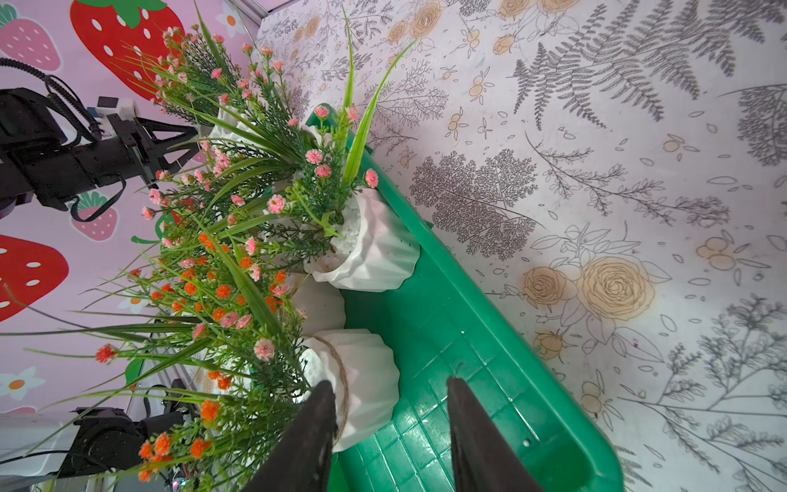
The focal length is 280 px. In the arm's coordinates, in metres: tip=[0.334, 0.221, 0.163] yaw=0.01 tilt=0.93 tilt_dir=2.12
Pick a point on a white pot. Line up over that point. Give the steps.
White pot: pixel (356, 351)
Spot straight below the gripper: (501, 363)
Gap right in the picture ~ -0.106 m
Gap up in the picture ~ 0.005 m
Picture right, in the arm's axes = (cos(yaw), sin(yaw)) = (cos(0.01), sin(0.01)) = (1.000, 0.010)
Picture up, in the arm's axes = (-sin(yaw), cos(yaw)) = (-0.010, 1.000)
Move = gap right * picture right + gap up * picture up = -0.106 * (1.000, 0.010) + 0.005 * (-0.010, 1.000) = (-0.106, 0.004) m
Goal = tip + move = (0.334, 0.221) + (-0.106, 0.004) = (0.228, 0.225) m
Length of the move = sqrt((-0.106)**2 + 0.004**2) = 0.106 m
Lined up before the move (within 0.02 m)? 0.106 >= 0.02, so no
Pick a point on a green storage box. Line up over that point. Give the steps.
Green storage box: pixel (435, 320)
Spot straight below the gripper: (501, 363)
Gap right in the picture ~ -0.054 m
Gap up in the picture ~ 0.030 m
Picture right, in the arm's axes = (cos(yaw), sin(yaw)) = (cos(0.01), sin(0.01)) = (1.000, 0.010)
Picture up, in the arm's axes = (-sin(yaw), cos(yaw)) = (-0.010, 1.000)
Move = gap right * picture right + gap up * picture up = -0.054 * (1.000, 0.010) + 0.030 * (-0.010, 1.000) = (-0.054, 0.029) m
Goal = tip + move = (0.334, 0.221) + (-0.054, 0.029) = (0.280, 0.250) m
Length of the move = sqrt((-0.054)**2 + 0.029**2) = 0.061 m
Lined up before the move (within 0.02 m)? 0.061 >= 0.02, so no
